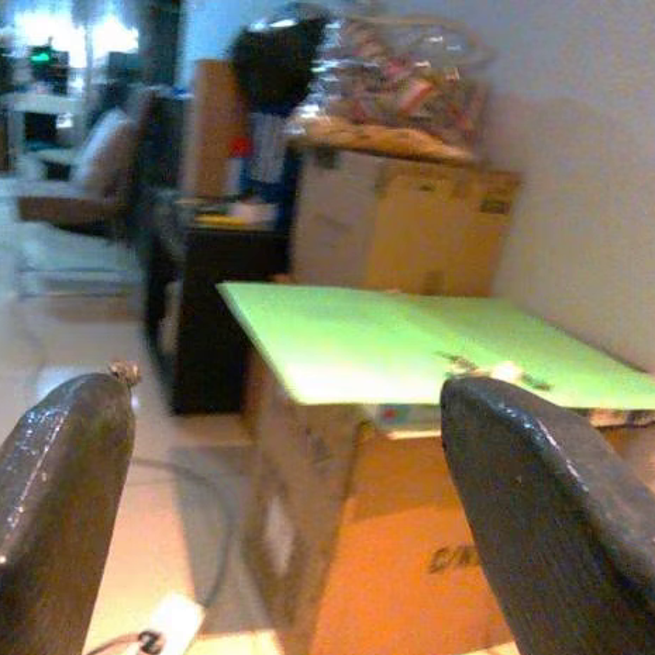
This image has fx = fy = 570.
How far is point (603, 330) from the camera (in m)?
1.001
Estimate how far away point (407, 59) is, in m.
1.103
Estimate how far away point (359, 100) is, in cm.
116.2
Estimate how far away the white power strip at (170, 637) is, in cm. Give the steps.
Real size ≈ 7.9 cm
Endpoints: (148, 623), (187, 648)
Size in pixels = sqrt((187 - 148)^2 + (648 - 623)^2) = 46 px
Distance = focal length * real size / size in pixels = 570 * 7.9 / 46 = 97.9 cm
